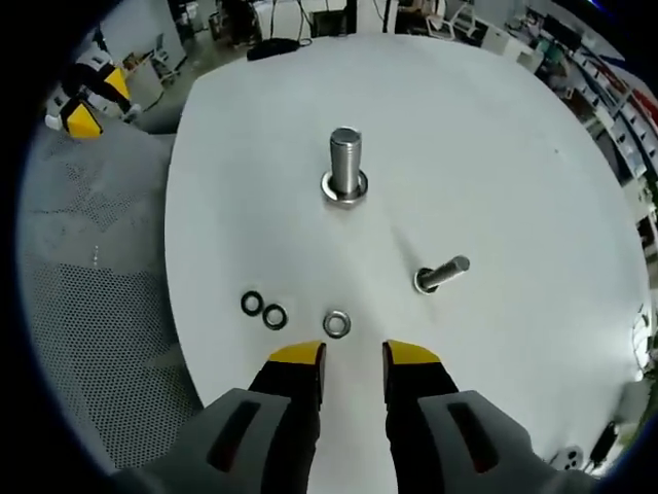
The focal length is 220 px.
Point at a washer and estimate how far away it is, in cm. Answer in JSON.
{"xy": [336, 325], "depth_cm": 14.6}
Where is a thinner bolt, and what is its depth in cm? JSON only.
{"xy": [443, 274], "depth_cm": 11.7}
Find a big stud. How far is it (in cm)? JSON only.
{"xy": [344, 165], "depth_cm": 13.1}
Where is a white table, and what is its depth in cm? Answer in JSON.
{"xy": [494, 165], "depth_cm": 19.7}
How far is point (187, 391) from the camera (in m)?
0.122
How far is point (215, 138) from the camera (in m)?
0.209
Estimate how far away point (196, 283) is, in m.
0.153
